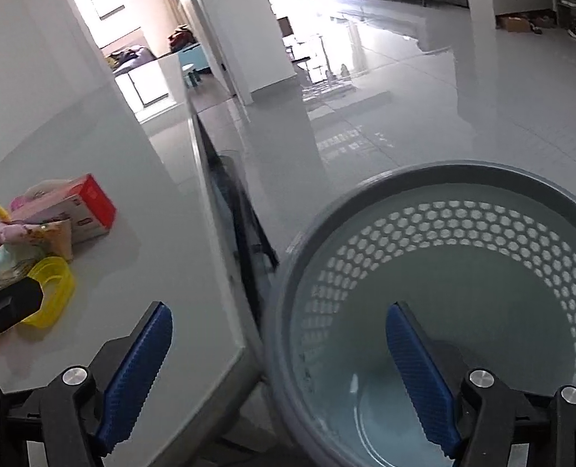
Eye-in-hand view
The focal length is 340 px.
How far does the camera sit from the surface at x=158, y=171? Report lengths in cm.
35.0 cm or so.
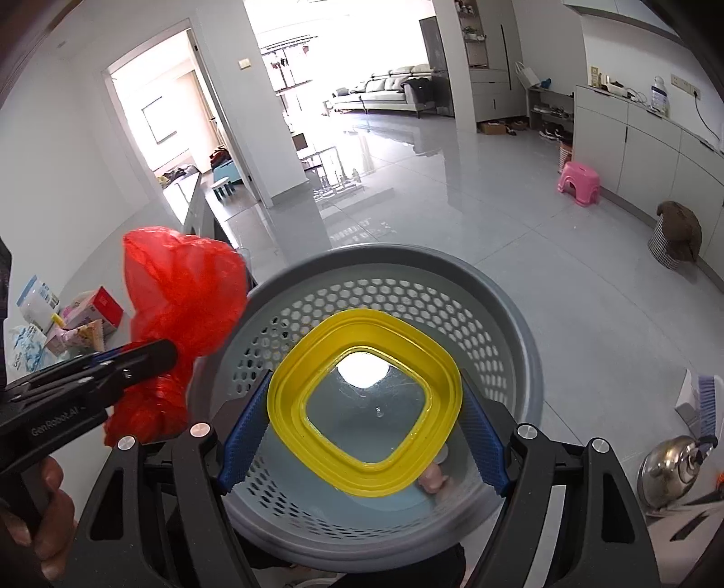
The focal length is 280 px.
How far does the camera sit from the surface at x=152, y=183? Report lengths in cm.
157.9 cm or so.
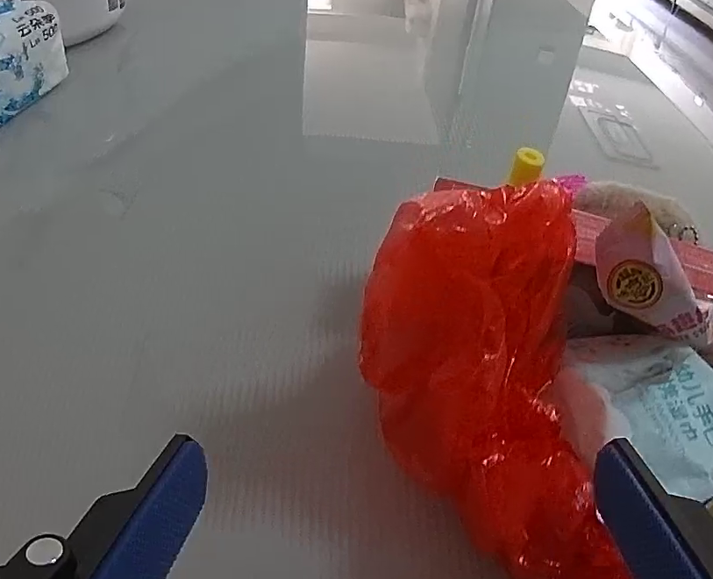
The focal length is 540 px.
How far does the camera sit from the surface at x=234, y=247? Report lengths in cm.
26.0 cm or so.
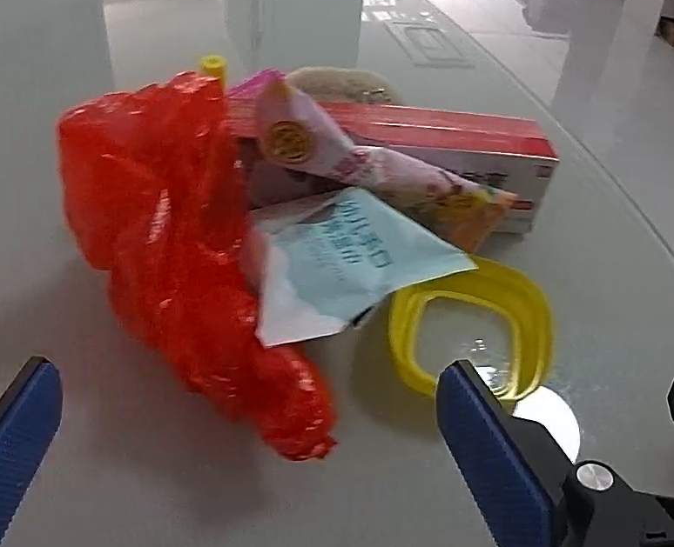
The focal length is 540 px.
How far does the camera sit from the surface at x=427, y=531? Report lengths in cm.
17.6 cm or so.
